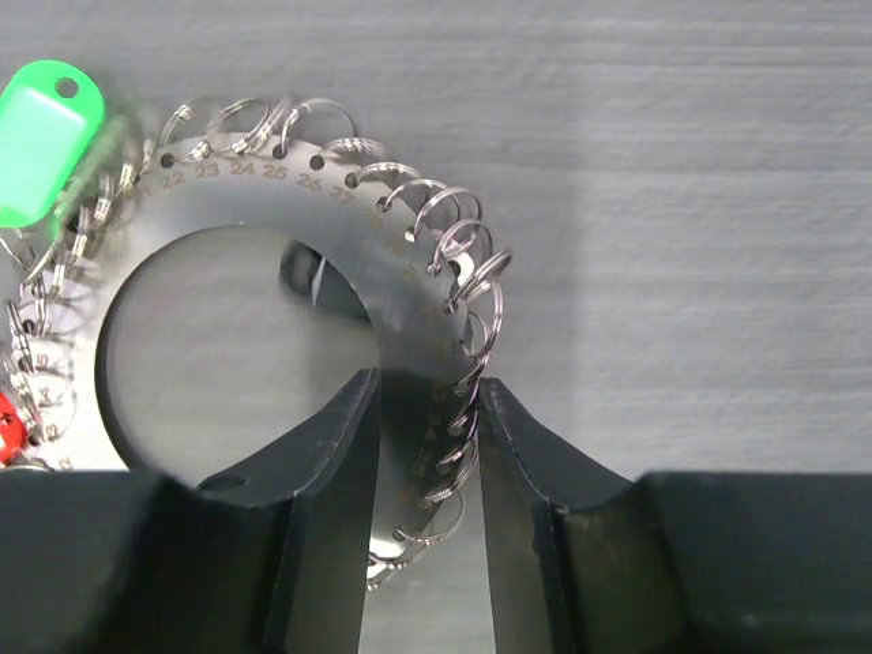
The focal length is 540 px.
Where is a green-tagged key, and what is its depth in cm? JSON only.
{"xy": [52, 108], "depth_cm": 14.5}
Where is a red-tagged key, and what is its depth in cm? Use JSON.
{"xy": [14, 435], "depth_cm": 15.2}
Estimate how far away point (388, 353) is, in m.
0.150
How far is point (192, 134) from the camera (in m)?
0.160
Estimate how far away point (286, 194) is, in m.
0.151
